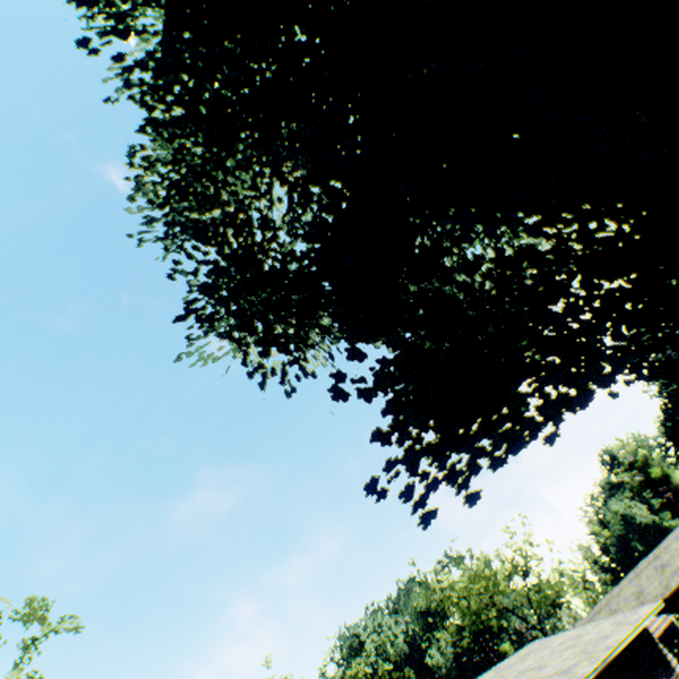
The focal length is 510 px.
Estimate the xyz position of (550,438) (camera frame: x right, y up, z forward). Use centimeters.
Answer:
(356, -165, 819)

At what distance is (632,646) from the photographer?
761 inches

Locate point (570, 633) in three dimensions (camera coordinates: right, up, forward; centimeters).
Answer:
(1074, -1355, 2252)

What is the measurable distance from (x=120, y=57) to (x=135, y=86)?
80 centimetres

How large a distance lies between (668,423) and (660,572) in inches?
2202

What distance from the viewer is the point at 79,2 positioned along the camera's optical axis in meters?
12.0

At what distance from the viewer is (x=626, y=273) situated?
9.33m

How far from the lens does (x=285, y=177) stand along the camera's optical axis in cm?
1733

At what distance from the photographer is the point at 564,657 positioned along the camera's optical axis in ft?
57.4

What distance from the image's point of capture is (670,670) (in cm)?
1950

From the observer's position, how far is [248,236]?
13051 mm

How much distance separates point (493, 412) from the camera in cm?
980

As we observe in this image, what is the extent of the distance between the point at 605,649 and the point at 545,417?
1089cm

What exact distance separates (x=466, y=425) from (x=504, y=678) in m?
13.2

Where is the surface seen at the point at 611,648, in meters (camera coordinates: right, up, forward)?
(8.94, -10.06, 15.84)

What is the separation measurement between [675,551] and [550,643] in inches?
534

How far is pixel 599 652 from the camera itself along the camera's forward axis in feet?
52.2
